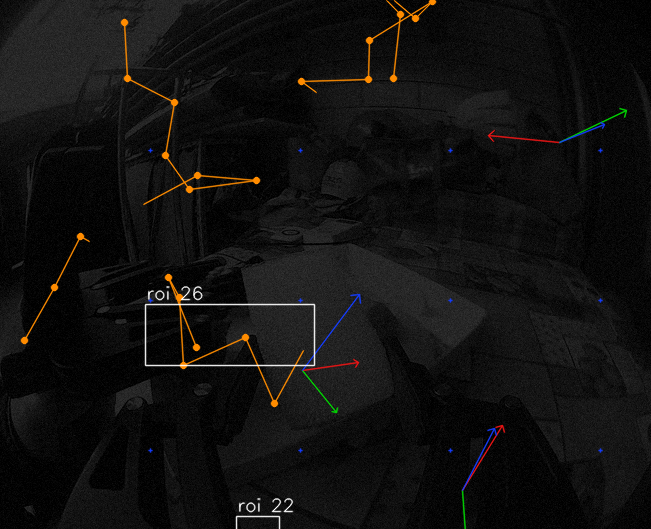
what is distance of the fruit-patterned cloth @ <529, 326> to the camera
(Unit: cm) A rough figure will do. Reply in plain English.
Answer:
Estimated at 23 centimeters.
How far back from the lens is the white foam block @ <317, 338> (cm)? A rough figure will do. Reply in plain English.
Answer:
The white foam block @ <317, 338> sits about 10 centimeters away.
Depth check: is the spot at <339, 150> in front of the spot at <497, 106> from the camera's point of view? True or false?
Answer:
false
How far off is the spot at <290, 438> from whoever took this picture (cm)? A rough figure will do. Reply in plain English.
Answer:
It's about 14 centimeters away.
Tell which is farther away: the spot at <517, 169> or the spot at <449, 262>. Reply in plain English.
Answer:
The spot at <517, 169> is further.
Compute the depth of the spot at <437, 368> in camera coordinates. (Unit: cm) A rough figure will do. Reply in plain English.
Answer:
I'd say 16 centimeters.
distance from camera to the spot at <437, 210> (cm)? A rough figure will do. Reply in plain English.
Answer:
Its depth is about 64 centimeters.
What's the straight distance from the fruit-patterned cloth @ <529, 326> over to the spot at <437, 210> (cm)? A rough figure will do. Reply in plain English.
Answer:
It comes to 48 centimeters.
